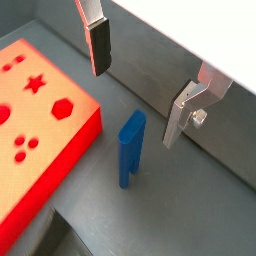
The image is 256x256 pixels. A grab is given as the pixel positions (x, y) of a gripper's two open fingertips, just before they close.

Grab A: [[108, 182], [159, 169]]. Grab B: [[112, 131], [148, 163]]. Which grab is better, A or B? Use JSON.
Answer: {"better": "B", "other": "slips"}

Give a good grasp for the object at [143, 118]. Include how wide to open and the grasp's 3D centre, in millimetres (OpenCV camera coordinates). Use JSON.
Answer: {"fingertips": [[109, 177], [149, 120]], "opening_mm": 80, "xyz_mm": [8, 17, 195]}

